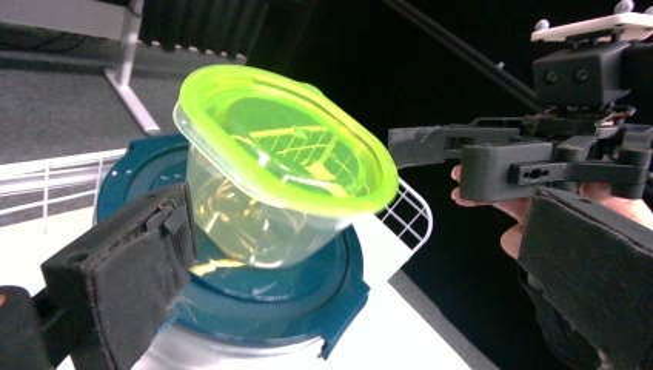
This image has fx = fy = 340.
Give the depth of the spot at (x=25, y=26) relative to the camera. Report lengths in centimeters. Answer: ~161.2 cm
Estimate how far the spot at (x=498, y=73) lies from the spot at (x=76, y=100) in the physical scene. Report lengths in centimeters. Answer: ~165.1 cm
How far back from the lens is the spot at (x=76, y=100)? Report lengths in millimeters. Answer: ~1420 mm
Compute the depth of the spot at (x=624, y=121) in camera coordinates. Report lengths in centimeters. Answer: ~18.3 cm
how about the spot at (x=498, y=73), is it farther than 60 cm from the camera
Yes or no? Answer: yes
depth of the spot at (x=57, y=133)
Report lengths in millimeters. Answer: ~1250 mm
